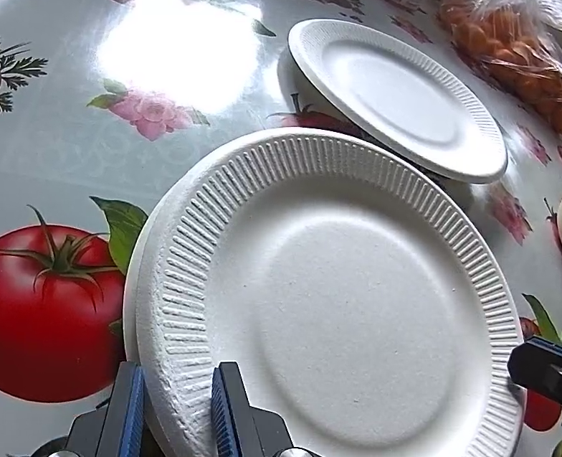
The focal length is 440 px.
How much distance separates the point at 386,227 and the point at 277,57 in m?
0.146

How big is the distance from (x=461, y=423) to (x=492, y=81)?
1.452ft

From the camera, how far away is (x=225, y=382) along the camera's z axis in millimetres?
107

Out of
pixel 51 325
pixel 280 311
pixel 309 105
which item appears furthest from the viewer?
pixel 309 105

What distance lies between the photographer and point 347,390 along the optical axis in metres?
0.148

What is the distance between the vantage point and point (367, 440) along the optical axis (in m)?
0.141

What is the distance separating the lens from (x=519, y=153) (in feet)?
1.209

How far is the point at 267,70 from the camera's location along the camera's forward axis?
10.41 inches

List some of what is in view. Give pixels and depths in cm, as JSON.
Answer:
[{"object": "flowered table", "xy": [34, 20], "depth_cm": 21.7}, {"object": "white foam plate", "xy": [327, 314], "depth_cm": 16.2}]

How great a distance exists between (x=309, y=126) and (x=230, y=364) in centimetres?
16.1

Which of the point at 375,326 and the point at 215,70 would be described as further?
the point at 215,70

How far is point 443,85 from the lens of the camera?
1.116ft

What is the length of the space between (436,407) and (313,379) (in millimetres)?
58

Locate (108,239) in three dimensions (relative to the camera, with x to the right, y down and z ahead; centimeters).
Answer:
(-6.4, 0.4, 15.6)

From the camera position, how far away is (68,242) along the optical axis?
0.148 m

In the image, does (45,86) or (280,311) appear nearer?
(280,311)

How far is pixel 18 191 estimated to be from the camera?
0.495 feet

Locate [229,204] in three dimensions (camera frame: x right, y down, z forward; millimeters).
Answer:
(-19, -9, 159)
